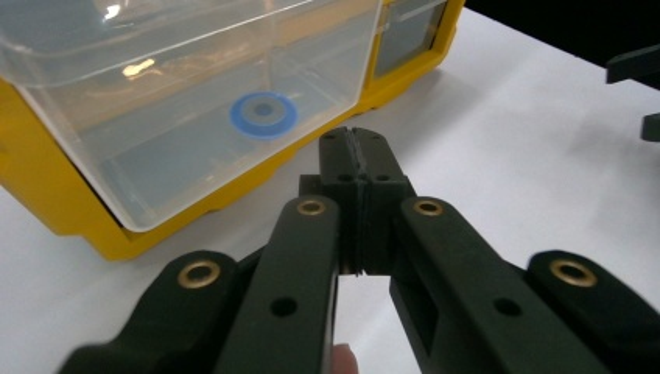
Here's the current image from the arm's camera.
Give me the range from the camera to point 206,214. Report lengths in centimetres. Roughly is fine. 26 cm
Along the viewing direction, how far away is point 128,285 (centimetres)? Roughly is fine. 22 cm
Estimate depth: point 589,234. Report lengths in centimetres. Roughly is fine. 28 cm
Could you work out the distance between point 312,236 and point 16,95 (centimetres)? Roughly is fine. 13 cm
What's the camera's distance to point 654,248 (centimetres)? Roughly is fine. 28 cm
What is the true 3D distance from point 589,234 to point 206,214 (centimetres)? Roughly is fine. 31 cm
